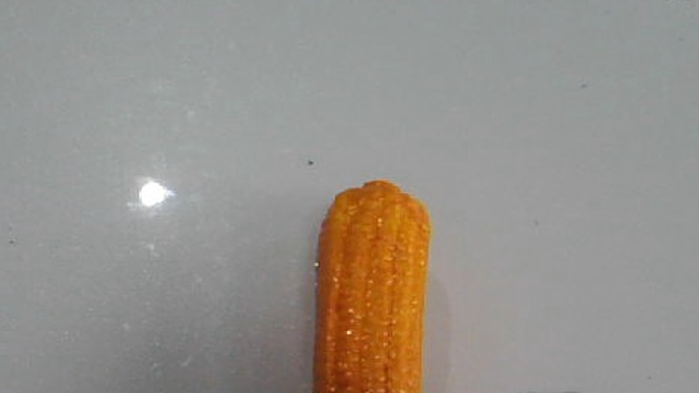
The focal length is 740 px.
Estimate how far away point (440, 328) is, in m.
0.318
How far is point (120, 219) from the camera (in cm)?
34.1
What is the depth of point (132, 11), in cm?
39.6
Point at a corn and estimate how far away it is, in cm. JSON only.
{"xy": [375, 233], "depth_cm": 29.0}
